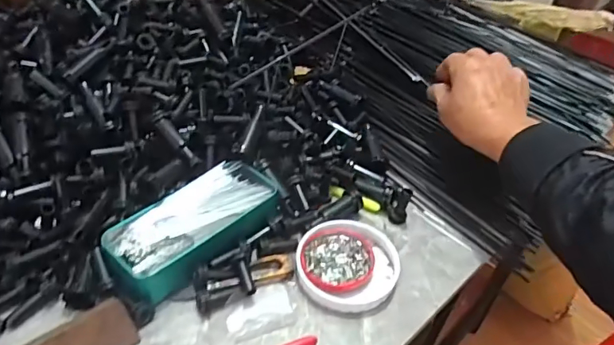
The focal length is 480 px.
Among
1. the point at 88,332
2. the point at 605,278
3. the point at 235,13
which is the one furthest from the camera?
the point at 235,13

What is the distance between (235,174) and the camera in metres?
0.474

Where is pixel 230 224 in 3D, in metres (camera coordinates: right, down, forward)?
(-0.067, 0.046, 0.422)

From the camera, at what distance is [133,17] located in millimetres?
555

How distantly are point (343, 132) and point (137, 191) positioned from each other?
23.9cm

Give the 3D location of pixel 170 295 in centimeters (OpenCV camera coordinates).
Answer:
(-11.2, 10.1, 39.6)

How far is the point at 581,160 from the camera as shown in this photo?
0.340m

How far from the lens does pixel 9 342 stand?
0.365m

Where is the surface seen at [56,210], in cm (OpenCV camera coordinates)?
(-21.7, 3.3, 41.6)

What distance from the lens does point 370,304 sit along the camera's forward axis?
15.84 inches

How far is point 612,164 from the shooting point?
32.9 centimetres

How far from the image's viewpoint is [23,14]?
573 mm

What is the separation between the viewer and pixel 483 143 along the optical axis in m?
0.419

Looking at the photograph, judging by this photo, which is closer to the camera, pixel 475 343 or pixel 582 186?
pixel 582 186

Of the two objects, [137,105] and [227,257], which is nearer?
[227,257]

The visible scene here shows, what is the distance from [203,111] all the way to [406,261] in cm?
25.6

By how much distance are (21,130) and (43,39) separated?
0.138 m

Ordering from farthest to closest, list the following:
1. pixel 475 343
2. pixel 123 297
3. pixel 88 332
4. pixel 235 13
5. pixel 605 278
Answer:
pixel 475 343 > pixel 235 13 > pixel 123 297 > pixel 88 332 > pixel 605 278

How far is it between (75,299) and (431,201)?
0.348 m

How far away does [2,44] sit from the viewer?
514 mm

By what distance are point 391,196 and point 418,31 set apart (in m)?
0.325

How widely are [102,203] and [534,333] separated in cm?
124.5

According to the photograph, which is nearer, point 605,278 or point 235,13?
point 605,278
